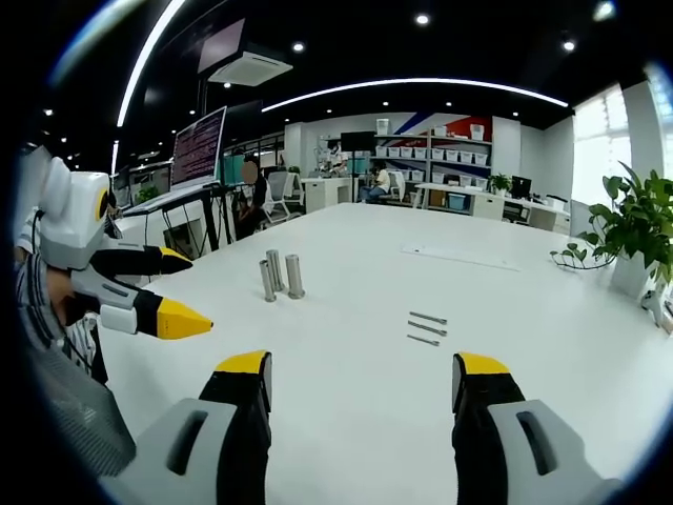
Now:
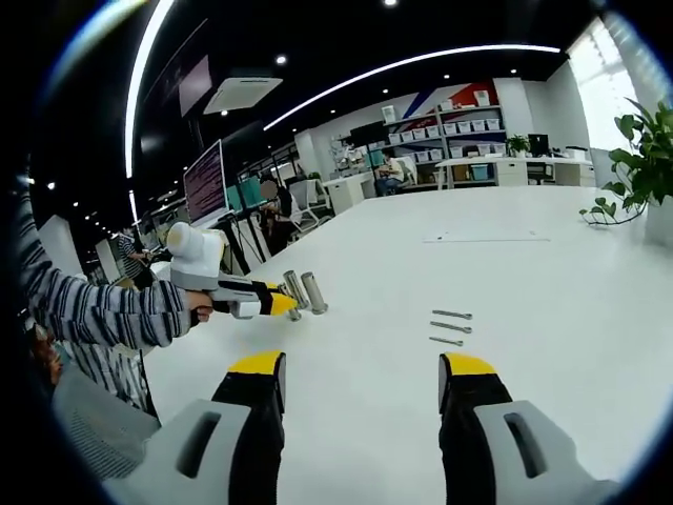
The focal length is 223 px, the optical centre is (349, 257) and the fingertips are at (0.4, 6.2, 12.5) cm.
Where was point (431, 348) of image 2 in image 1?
[410, 346]
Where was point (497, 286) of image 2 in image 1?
[470, 301]
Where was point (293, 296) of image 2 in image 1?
[272, 276]
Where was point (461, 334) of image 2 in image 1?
[436, 335]
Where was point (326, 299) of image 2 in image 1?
[303, 286]
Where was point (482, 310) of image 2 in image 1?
[456, 318]
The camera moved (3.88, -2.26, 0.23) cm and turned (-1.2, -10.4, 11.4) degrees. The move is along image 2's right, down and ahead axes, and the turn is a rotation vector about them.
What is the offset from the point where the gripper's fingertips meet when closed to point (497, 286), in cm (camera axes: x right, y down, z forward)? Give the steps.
In image 1: (470, 301)
Lens distortion: too large to triangulate
Depth by eye ≈ 26.8 cm
Right of the camera ≈ 21.3 cm
Down from the camera ≈ 4.2 cm
Offset = (right, down, depth) - fingertips = (21.3, 4.2, 26.8) - (0.4, 6.2, 12.5) = (20.9, -2.0, 14.3) cm
Would closing now pinch that exact spot? no
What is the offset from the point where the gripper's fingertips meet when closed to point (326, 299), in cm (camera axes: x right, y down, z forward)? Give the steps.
In image 1: (303, 286)
Lens distortion: small
Without the rotation = (303, 286) rotated by (1.2, 10.4, -11.4) degrees = (350, 285)
Disparity in x = 350 - 326 = 24 px
Pixels from centre = 350 - 349 = 1 px
Depth = (focal length · move right - pixels from centre · move ahead) / disparity = (223 · 3.88 - 1 · 0.23) / 24 = (865.24 - 0.23) / 24 = 865.01 / 24 = 36.0 cm
Right of the camera = (x - centre x) · depth / focal length = (326 - 349) · 36.0 / 223 = -3.7 cm
Down from the camera = (y - centre y) · depth / focal length = (299 - 257) · 36.0 / 223 = 6.8 cm
Offset = (right, down, depth) - fingertips = (-3.7, 6.8, 36.0) - (0.4, 6.2, 12.5) = (-4.1, 0.6, 23.5) cm
Would closing now pinch that exact spot? no
